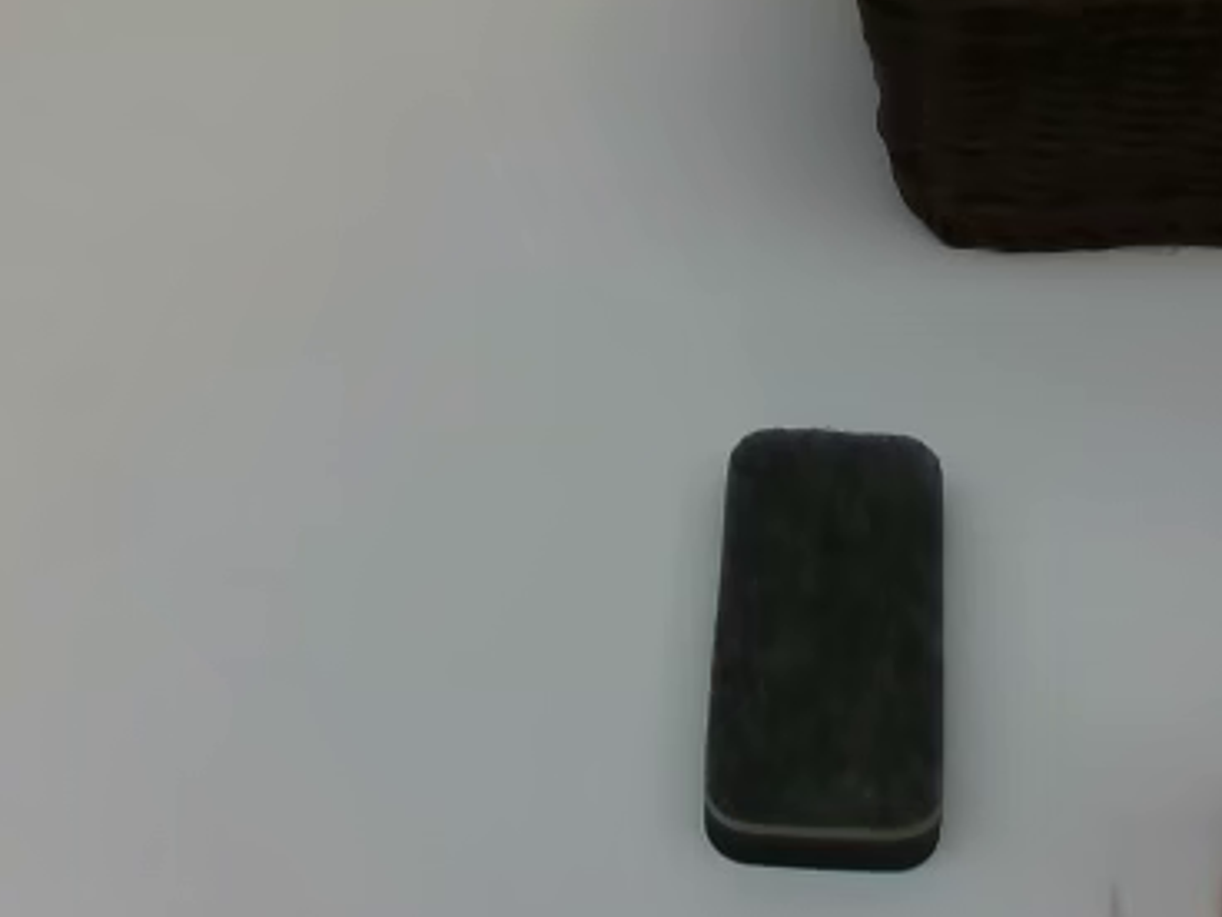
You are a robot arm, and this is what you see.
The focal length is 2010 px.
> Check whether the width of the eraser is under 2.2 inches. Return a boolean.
True
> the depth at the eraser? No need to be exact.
Looks like 15 inches.
